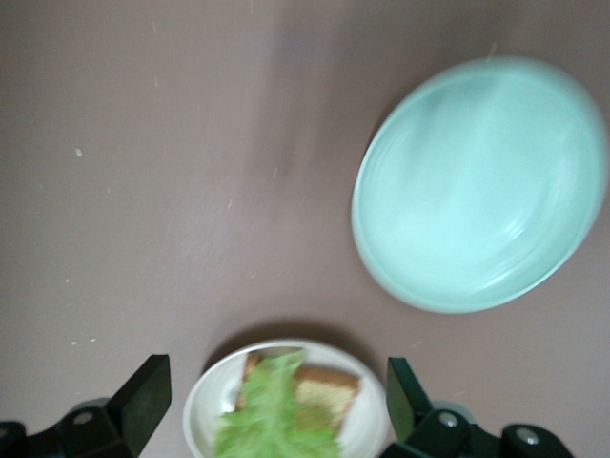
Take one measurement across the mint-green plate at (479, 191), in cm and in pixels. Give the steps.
True size ~ 22.3 cm
Opposite edges: (380, 284), (578, 86)
Size in the image = sqrt((578 - 380)**2 + (284 - 86)**2) = 280 px
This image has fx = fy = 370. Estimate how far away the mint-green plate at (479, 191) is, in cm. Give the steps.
Depth = focal length * true size / size in the image = 370 * 22.3 / 280 = 29.5 cm
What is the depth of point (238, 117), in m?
0.290
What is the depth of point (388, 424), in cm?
40.2
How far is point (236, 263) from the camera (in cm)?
33.3
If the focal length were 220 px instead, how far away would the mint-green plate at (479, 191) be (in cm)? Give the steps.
Depth = focal length * true size / size in the image = 220 * 22.3 / 280 = 17.5 cm
